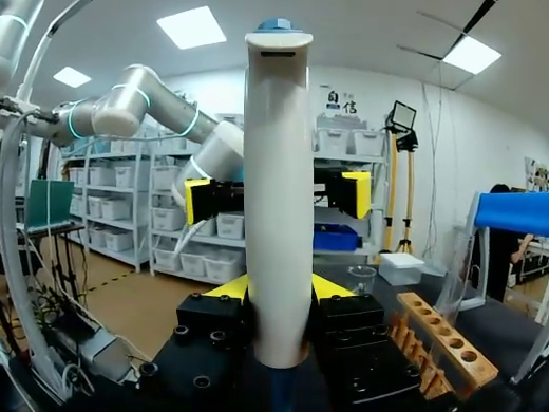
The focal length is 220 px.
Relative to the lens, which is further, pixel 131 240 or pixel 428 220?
pixel 131 240

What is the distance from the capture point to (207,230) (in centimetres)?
213.3

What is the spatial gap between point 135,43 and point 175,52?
54.7 cm

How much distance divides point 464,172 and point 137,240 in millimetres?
4136

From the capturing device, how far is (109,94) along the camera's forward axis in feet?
1.282

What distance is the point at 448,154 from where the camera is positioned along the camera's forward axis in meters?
2.156

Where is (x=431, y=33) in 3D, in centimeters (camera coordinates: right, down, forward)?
(149.6, -164.0, 123.2)

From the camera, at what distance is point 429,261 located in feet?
2.095

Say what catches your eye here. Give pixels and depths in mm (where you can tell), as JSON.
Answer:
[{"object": "wooden rack", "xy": [441, 340], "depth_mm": 167}, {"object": "pipette", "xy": [278, 191]}]

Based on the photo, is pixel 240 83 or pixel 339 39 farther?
pixel 240 83

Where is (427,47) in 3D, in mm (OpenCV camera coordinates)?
(1592, -1649, 1465)

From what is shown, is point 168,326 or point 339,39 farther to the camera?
point 339,39

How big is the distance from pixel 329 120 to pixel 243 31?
140.1cm

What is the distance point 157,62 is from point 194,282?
108.96 inches

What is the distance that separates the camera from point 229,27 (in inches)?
66.18

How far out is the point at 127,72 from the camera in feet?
1.316

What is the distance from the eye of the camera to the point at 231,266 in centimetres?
199.8

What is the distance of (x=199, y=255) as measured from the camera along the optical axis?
209.6 centimetres
